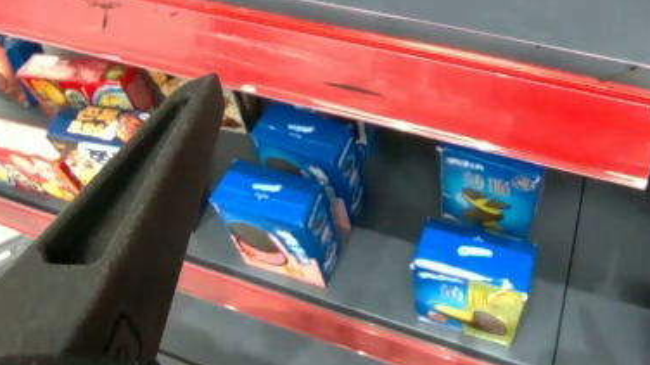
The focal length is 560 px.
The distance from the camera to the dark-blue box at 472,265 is 19 in.
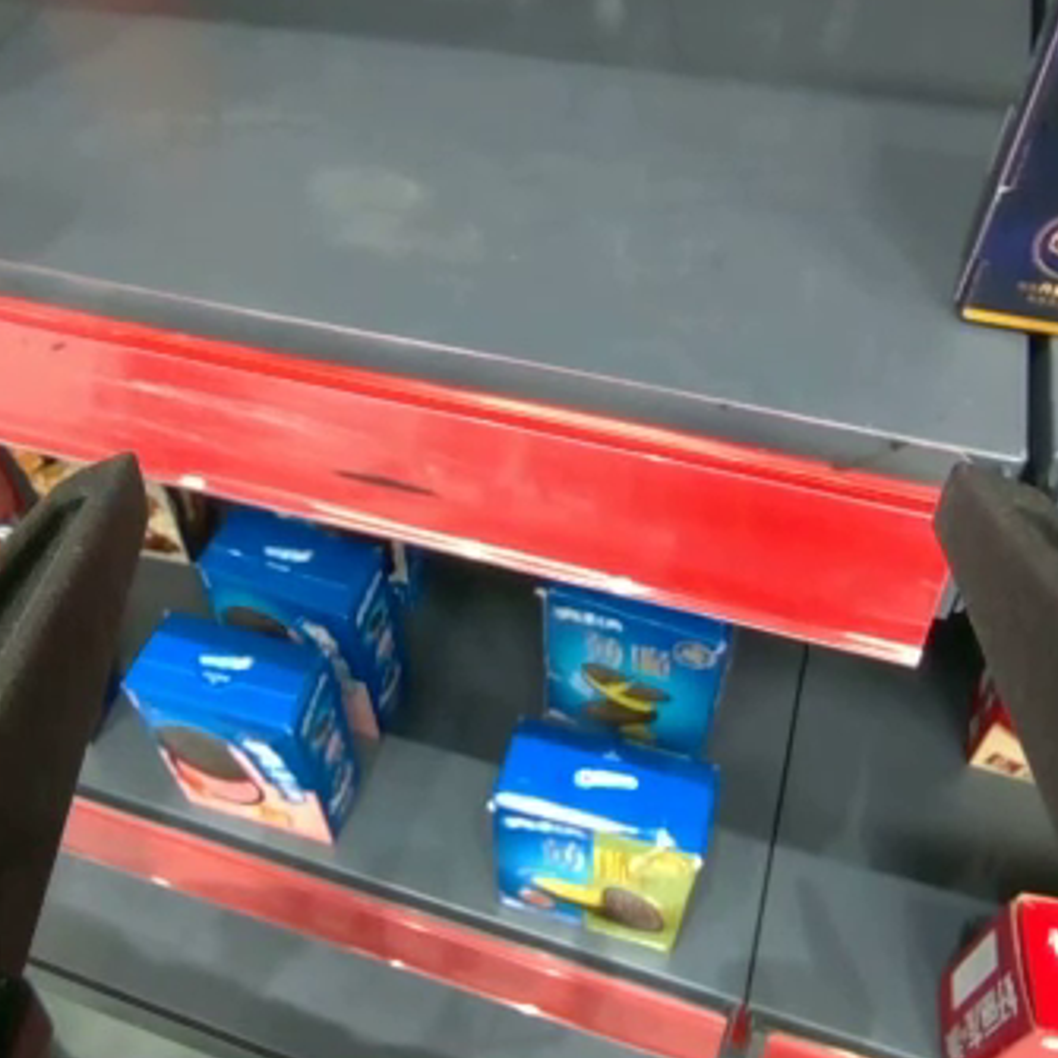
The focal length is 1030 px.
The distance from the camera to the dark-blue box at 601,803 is 20 in.
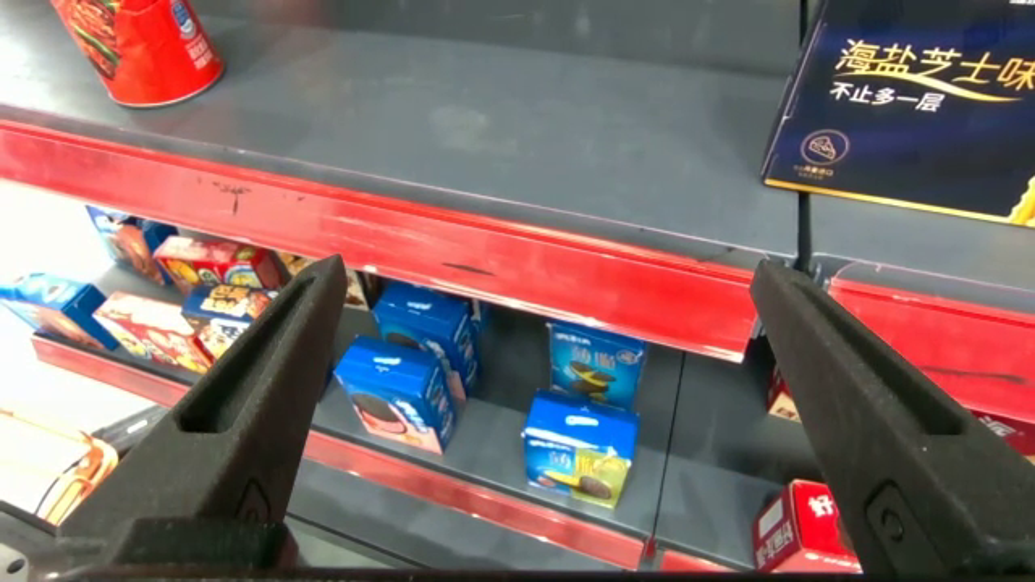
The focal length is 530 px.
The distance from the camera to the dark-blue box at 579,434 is 19 in.
